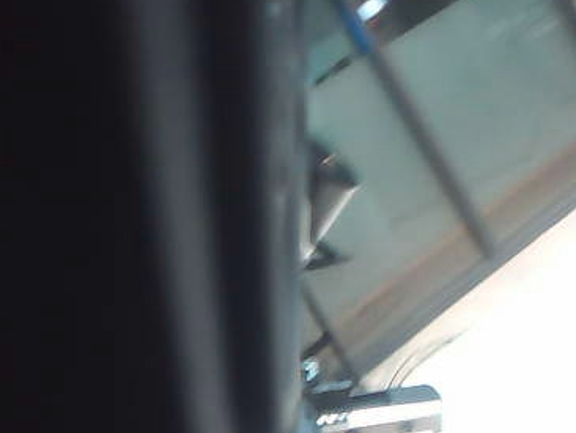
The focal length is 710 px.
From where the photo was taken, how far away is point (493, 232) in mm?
3773

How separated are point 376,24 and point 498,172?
1.013m

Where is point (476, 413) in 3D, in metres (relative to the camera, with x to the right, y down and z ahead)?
(0.215, 0.223, 0.832)

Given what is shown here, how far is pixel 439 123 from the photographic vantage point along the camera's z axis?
3.700 metres

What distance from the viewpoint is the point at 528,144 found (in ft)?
12.276

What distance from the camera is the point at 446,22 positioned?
3653mm

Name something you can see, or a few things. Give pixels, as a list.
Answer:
- phone (51,156)

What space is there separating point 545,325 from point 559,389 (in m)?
0.155

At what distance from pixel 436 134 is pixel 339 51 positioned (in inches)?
26.57

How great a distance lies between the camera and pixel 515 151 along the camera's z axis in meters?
3.740

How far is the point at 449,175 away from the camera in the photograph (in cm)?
372.8

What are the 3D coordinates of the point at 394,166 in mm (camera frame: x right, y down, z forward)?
(555, -262, 3702)

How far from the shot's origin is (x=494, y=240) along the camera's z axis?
378.0cm

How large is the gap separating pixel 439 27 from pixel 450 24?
62 mm

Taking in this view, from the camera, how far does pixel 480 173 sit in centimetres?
373.9
